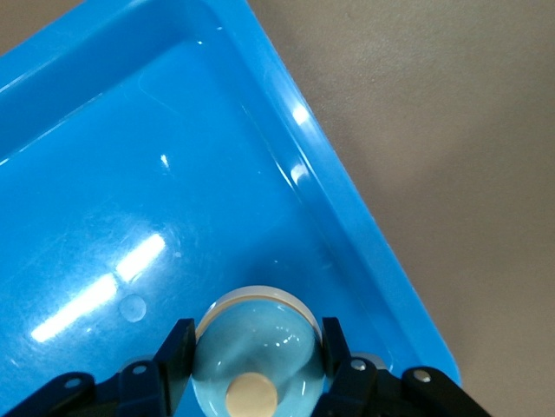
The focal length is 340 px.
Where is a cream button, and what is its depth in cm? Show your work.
Position in the image: (251, 397)
Edge pixels: (226, 394), (277, 394)
Apparent size = 277 - 226 = 51 px
True size ≈ 1.8 cm
Depth = focal length × true size / apparent size = 340 × 1.8 / 51 = 12.0 cm
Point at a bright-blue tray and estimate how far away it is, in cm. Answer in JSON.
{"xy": [174, 177], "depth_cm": 18.2}
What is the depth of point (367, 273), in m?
0.154
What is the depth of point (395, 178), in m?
0.180
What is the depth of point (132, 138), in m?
0.181
